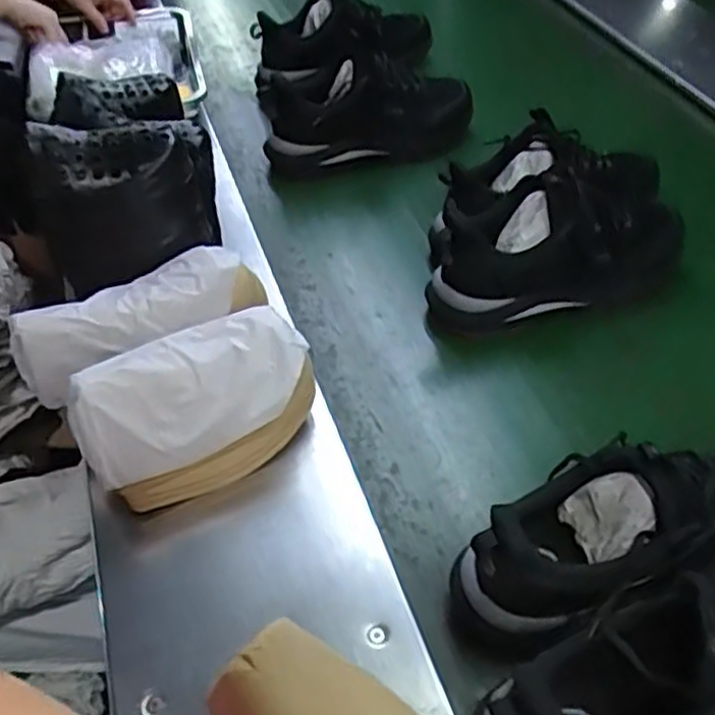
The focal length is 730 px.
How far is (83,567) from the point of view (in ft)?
3.290

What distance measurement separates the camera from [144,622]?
1.908ft

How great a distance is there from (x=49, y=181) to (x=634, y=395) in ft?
2.120

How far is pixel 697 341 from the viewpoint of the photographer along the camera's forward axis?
2.645 ft

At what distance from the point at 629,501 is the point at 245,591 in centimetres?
31.1

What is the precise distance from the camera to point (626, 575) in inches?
20.62

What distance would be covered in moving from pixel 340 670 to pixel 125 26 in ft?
3.527

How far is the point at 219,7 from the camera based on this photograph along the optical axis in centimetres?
150.7

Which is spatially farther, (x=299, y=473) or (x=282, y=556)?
(x=299, y=473)

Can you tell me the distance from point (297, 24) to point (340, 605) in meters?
0.937

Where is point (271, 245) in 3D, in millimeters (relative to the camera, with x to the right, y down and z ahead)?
(-108, -139, 917)

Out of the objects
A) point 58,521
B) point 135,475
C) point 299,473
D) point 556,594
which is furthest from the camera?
point 58,521

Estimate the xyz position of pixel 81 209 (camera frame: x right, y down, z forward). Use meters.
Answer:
(-0.273, -0.147, 0.726)

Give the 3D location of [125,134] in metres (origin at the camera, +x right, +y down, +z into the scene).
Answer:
(-0.226, -0.217, 0.714)

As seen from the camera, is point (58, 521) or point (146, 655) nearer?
point (146, 655)

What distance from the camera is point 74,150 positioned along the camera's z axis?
68.0 centimetres

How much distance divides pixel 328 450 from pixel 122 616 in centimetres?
22.9

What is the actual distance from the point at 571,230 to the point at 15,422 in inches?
30.88

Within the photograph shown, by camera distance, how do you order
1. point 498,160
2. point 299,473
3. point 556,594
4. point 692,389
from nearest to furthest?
point 556,594
point 299,473
point 692,389
point 498,160

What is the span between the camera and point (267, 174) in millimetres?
1031

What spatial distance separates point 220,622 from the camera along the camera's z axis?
0.580 metres

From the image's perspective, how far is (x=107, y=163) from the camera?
68.6 cm
